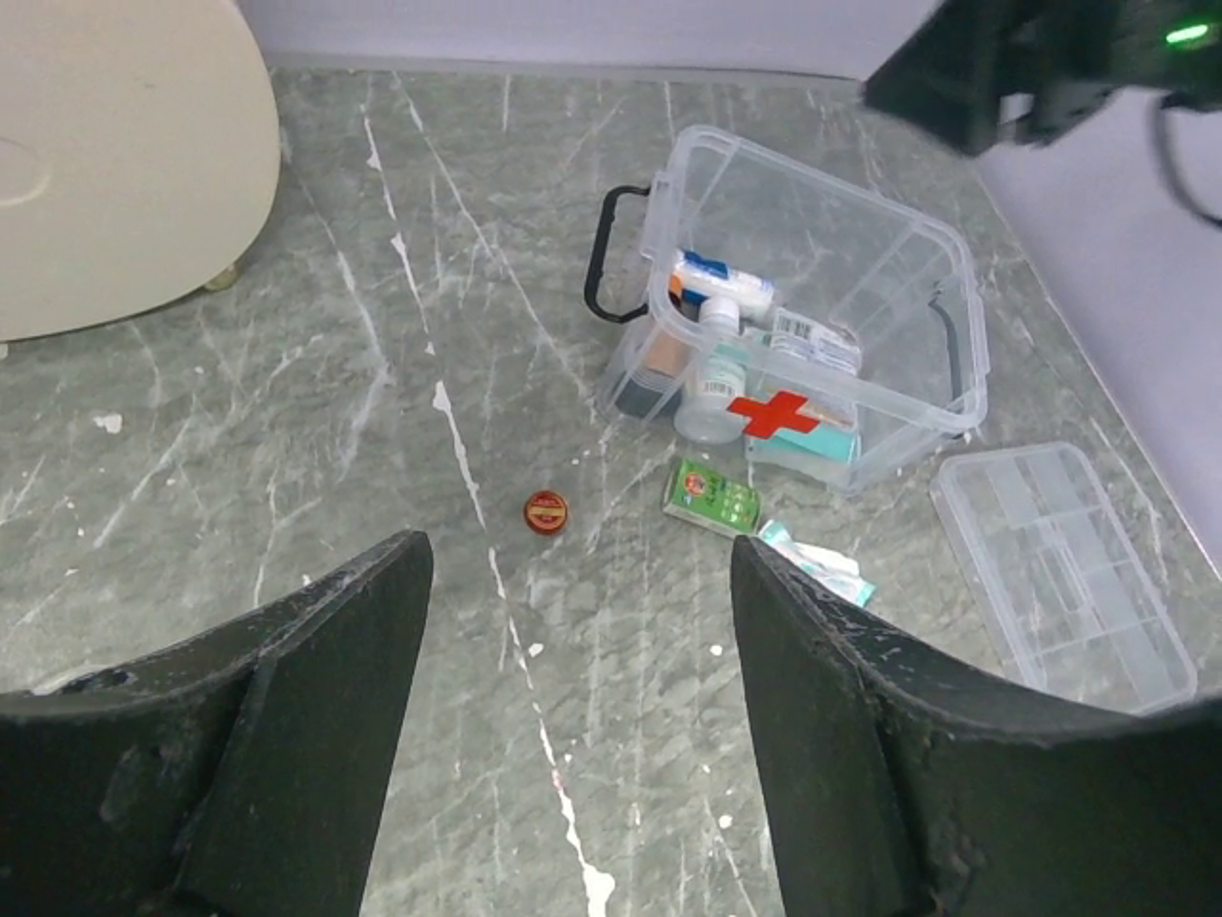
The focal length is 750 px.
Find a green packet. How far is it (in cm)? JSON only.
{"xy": [718, 505], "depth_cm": 47.4}
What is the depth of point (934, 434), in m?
0.444
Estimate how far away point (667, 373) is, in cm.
43.7
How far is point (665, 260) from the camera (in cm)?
41.1
